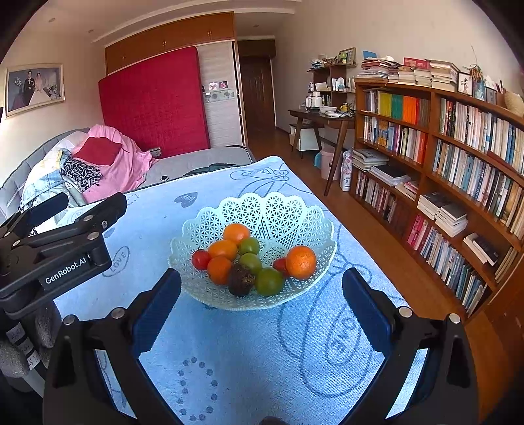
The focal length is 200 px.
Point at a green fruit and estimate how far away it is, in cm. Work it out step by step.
Pixel: (269, 281)
Edge pixels: (254, 281), (284, 281)
Apparent size = 284 - 254 = 30 px
Real size ≈ 3.4 cm
Distance from the camera = focal length × real size / apparent size = 200 × 3.4 / 30 = 22.7 cm
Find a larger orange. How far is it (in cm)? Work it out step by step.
Pixel: (301, 258)
Edge pixels: (301, 245), (301, 280)
Apparent size = 280 - 245 = 35 px
Real size ≈ 3.9 cm
Distance from the camera = focal length × real size / apparent size = 200 × 3.9 / 35 = 22.3 cm
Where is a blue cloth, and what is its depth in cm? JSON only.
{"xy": [249, 352], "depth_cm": 17.6}
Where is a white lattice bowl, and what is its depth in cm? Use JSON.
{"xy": [262, 209], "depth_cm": 34.1}
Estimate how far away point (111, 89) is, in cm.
215.2
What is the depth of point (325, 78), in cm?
208.9
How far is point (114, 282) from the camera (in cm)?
26.5
